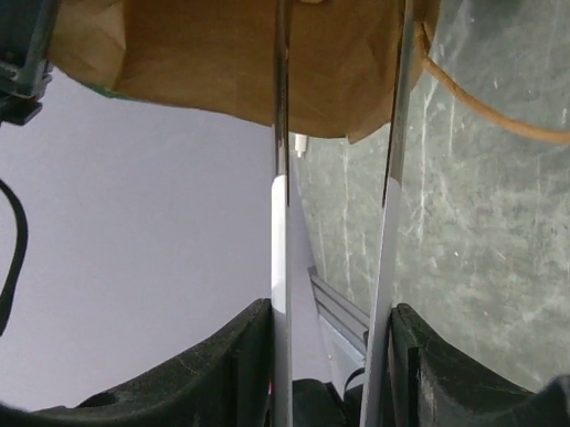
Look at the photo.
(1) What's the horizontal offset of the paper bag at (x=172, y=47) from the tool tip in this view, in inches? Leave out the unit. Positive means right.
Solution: -2.9
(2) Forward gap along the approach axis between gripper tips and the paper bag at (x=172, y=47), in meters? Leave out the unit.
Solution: 0.121
